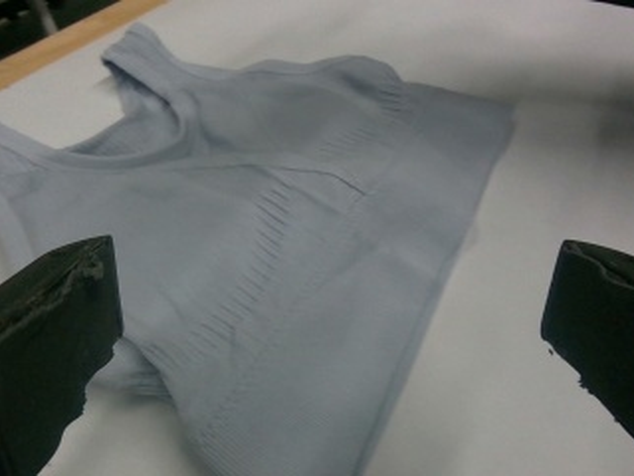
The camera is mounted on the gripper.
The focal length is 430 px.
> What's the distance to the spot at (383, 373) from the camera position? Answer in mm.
about 201 millimetres
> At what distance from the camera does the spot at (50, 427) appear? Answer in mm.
about 63 millimetres
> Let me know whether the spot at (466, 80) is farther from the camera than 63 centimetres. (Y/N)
N
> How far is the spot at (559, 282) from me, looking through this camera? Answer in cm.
about 8.6 centimetres
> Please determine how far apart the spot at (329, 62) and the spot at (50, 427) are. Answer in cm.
about 34.5 centimetres
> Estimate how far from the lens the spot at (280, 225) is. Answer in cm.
about 22.1 centimetres
